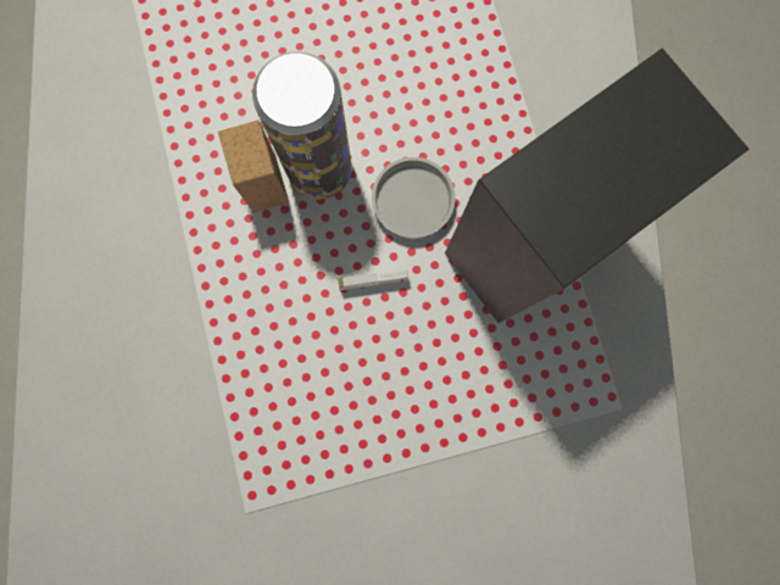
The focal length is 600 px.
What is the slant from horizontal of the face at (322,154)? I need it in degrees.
90°
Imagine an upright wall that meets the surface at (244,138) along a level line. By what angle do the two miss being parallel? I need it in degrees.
90°
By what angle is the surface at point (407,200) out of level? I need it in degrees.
0°
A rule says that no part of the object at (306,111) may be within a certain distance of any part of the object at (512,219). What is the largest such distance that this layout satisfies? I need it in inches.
3.8 in
